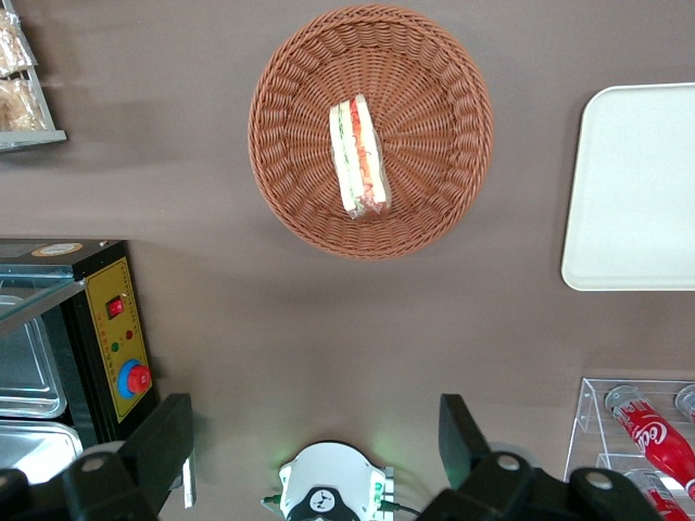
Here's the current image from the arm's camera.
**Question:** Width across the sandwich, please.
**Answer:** 0.055 m.

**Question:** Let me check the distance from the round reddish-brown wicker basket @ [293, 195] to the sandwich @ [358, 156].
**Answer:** 0.125 m.

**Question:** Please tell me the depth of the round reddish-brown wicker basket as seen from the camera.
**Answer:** 0.561 m.

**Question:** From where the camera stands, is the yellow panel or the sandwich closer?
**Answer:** The sandwich.

